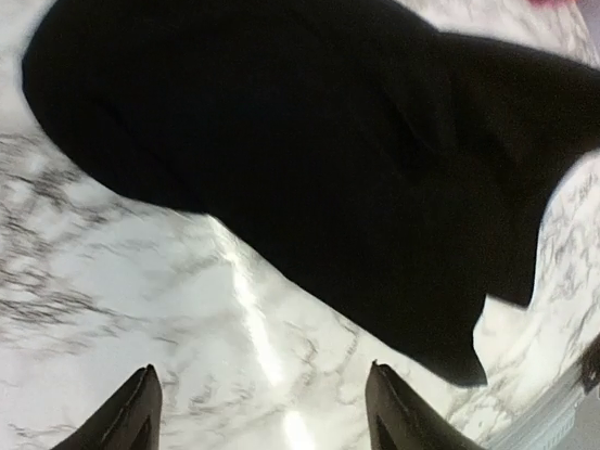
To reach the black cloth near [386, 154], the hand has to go right.
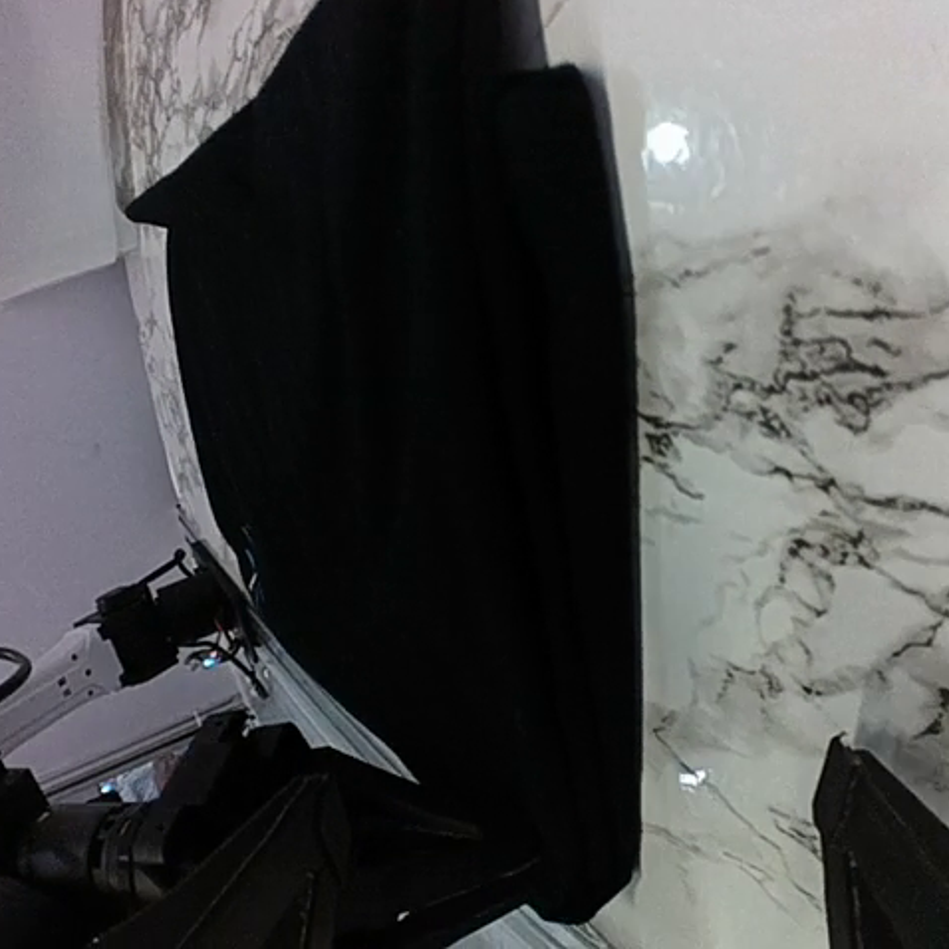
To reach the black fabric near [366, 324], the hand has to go left.
